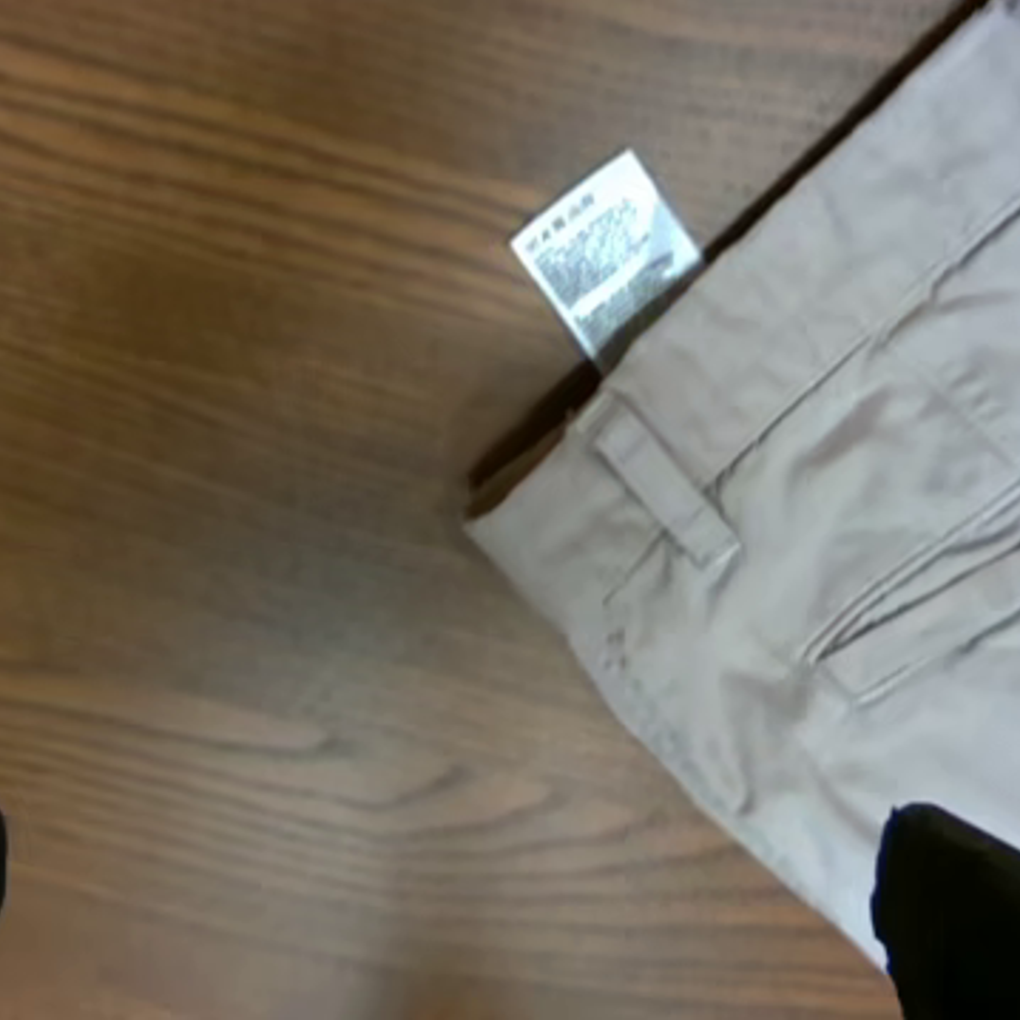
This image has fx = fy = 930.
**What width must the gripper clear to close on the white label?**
3.6 cm.

